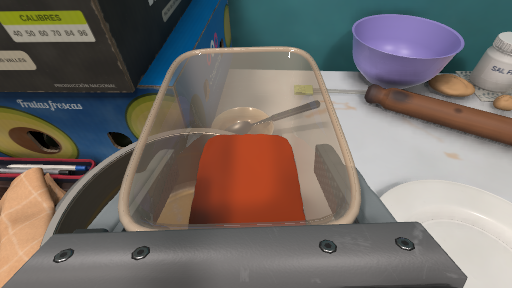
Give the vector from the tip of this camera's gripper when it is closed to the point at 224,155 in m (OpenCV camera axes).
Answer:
(-0.019, -0.001, 0.041)

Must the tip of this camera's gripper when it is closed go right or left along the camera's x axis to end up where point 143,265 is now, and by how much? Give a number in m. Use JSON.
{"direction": "left", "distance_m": 0.022}

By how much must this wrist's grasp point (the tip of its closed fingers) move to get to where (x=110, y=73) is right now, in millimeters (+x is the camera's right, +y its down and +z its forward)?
(-160, -91, 125)

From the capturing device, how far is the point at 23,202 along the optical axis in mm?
385

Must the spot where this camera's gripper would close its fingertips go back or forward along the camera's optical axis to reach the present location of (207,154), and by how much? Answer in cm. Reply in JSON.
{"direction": "forward", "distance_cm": 4.1}

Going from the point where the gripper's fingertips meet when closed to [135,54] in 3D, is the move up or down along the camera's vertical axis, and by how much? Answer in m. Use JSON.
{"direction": "up", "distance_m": 0.121}

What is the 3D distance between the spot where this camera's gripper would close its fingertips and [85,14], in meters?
0.222

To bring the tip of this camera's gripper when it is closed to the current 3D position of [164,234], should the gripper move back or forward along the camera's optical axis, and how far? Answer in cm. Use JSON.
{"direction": "back", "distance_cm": 9.0}

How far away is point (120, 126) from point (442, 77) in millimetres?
670

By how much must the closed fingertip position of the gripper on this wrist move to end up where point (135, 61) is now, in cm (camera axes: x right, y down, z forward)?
(-14.2, -11.2, 14.7)

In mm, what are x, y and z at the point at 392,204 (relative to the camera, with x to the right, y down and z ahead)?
(198, 88, 365)

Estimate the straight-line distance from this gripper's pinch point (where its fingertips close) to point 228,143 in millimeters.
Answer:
55

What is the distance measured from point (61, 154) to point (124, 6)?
0.303m

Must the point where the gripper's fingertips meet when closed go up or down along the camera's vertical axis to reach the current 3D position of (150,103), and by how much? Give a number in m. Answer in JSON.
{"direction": "up", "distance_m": 0.065}

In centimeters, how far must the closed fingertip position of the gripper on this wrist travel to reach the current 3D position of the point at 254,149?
4.7

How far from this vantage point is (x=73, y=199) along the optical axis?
273mm

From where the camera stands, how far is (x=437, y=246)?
0.067 meters

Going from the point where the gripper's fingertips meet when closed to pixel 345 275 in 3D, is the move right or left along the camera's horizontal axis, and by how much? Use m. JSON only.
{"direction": "right", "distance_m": 0.028}

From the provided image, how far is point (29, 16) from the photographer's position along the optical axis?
0.806 ft

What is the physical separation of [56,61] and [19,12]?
0.169 ft
